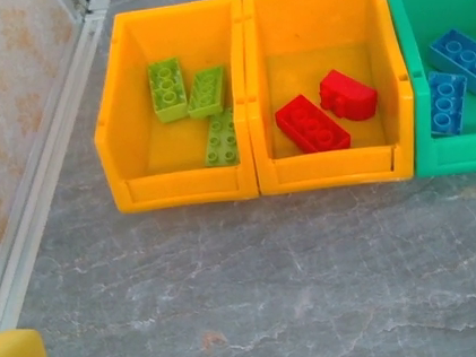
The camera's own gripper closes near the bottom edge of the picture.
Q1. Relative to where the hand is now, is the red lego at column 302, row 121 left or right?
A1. right

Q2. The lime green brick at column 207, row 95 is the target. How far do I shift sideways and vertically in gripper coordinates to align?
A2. 5 centimeters to the left; 3 centimeters down

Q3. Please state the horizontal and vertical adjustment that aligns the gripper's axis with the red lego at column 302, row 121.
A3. 3 centimeters to the right; 4 centimeters down

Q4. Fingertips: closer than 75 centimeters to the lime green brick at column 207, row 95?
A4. yes

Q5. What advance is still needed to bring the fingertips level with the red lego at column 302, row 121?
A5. 30 centimeters

